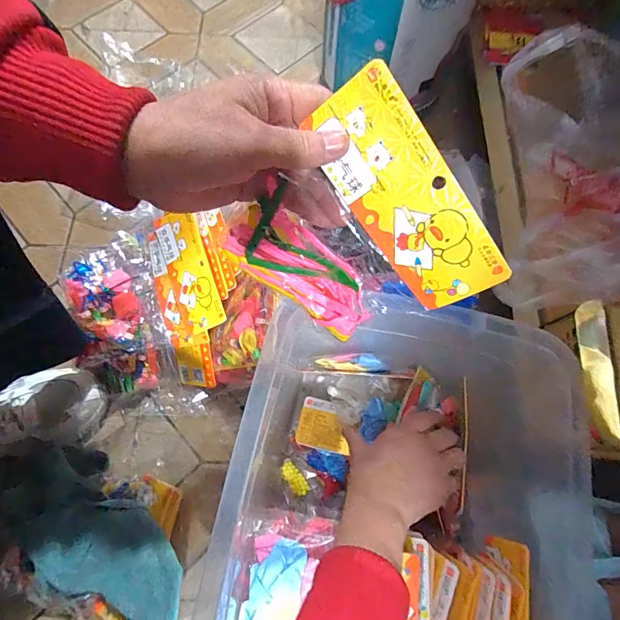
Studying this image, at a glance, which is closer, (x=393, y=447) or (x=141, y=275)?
(x=393, y=447)

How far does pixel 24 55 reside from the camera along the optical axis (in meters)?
0.19

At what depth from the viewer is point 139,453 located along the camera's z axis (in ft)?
1.62

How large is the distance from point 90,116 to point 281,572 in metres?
0.40

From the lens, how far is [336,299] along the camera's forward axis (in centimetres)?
31.0

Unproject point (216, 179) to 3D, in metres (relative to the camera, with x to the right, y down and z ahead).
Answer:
(-0.052, -0.072, 0.215)

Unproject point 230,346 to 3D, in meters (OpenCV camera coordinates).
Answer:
(-0.094, 0.043, 0.462)

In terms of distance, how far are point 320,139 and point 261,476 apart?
40.7 centimetres

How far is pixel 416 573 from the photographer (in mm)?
350

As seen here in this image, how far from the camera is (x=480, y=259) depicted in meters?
0.24

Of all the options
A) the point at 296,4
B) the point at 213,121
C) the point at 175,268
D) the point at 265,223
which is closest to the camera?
the point at 213,121

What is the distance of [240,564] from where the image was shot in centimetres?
38.3

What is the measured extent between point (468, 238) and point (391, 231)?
4.6cm

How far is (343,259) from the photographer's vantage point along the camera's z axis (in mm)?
281

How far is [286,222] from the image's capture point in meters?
0.27

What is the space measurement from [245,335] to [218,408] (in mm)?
130

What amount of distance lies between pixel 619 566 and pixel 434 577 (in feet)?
0.51

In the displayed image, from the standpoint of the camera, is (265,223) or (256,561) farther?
(256,561)

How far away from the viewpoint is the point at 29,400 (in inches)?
18.06

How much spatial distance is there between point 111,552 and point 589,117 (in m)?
0.64

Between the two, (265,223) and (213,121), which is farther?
(265,223)

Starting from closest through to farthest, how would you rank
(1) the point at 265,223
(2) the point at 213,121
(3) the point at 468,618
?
1. (2) the point at 213,121
2. (1) the point at 265,223
3. (3) the point at 468,618

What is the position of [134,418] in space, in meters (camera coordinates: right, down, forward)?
(-0.231, 0.144, 0.511)
